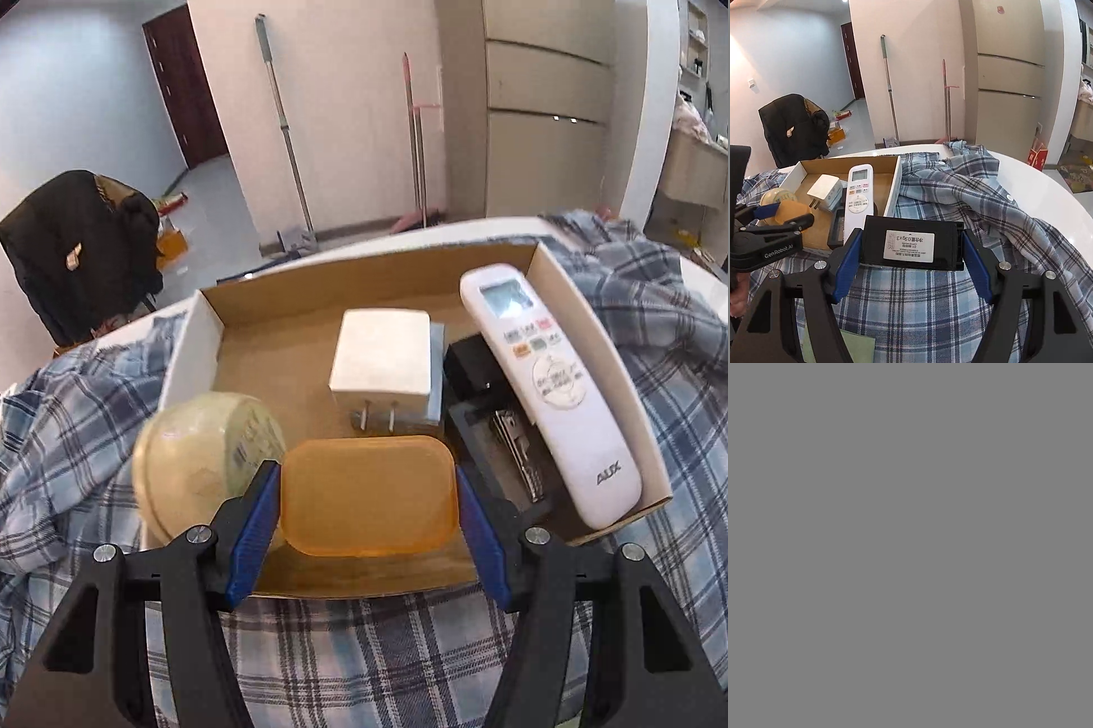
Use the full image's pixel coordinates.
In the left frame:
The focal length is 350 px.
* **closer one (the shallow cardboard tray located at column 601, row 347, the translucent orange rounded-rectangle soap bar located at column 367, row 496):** translucent orange rounded-rectangle soap bar
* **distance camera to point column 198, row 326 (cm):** 20
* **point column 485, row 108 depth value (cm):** 83
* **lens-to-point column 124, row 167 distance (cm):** 202
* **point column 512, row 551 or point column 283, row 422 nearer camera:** point column 512, row 551
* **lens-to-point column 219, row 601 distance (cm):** 6
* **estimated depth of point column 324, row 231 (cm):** 157
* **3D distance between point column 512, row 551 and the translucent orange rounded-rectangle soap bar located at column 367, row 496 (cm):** 5
